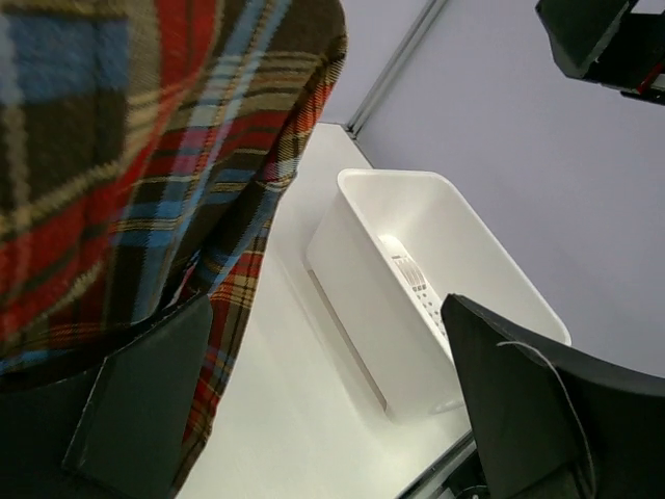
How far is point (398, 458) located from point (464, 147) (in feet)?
2.102

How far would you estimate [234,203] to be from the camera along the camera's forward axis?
192mm

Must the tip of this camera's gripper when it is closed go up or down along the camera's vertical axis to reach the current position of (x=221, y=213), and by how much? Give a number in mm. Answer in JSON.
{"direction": "up", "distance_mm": 38}

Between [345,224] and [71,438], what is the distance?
46.9 cm

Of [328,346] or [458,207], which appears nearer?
[328,346]

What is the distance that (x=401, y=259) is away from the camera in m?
0.742

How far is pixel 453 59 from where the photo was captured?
863mm

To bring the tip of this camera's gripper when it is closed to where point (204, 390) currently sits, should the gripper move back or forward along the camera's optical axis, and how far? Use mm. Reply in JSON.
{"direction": "forward", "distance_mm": 148}

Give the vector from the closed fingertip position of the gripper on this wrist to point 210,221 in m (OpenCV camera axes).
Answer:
(-0.056, -0.034, 0.041)

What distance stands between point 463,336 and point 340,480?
1.332 feet

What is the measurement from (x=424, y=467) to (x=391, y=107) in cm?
79.2

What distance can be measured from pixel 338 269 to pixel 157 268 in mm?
418

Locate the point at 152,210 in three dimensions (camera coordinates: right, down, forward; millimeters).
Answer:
(-60, -14, 132)

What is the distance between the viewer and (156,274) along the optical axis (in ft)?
0.513

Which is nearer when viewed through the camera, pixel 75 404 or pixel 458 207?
pixel 75 404

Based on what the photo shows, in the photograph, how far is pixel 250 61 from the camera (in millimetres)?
113

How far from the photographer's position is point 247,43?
0.350ft

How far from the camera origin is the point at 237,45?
0.341ft

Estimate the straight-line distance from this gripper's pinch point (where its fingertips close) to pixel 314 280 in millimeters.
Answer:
486

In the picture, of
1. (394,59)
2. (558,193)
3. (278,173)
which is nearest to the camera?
(278,173)

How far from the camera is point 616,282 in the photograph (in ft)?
2.302

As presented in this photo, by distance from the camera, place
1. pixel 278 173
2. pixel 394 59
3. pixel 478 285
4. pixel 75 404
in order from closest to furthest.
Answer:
pixel 75 404
pixel 278 173
pixel 478 285
pixel 394 59

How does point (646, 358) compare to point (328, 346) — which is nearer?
point (328, 346)

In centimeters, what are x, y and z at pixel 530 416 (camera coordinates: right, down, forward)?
(4.3, 3.6, 8.7)

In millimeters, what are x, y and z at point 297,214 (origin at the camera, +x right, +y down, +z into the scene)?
(-64, -68, 713)

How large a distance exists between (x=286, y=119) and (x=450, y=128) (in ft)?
2.630

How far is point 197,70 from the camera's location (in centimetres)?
9.6
